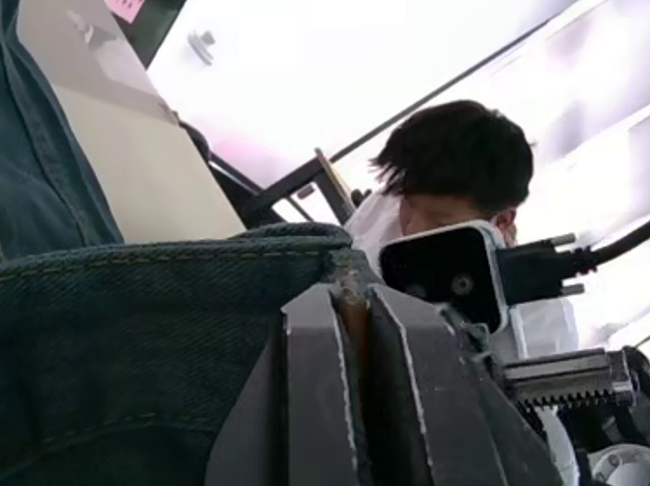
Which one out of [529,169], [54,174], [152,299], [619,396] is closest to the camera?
[152,299]

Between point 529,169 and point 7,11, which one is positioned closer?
point 7,11

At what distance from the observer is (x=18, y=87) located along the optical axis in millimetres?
299

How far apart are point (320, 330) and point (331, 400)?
0.012 m

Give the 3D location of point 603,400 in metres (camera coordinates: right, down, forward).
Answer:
(0.076, 0.043, 0.189)

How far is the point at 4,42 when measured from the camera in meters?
0.305

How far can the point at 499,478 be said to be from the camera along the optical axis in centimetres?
6.2

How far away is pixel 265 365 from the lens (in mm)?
76

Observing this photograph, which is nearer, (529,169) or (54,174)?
(54,174)

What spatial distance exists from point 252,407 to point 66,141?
272mm

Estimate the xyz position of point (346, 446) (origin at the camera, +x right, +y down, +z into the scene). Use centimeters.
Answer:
(0.2, 1.9, 6.3)

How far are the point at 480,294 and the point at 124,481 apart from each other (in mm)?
148

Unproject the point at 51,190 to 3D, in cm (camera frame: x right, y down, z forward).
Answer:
(-11.2, -2.2, 27.3)

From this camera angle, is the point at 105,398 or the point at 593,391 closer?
the point at 105,398

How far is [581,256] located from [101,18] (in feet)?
1.504

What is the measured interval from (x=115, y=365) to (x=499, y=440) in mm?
84

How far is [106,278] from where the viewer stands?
11.6 cm

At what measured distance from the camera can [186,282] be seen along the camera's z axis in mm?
117

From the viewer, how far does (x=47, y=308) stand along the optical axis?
11.5cm

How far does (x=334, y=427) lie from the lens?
6.5 cm

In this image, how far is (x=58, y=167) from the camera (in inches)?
11.63

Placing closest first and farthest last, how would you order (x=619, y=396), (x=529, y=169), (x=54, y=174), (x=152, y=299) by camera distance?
(x=152, y=299) → (x=619, y=396) → (x=54, y=174) → (x=529, y=169)

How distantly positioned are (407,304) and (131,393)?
70 mm
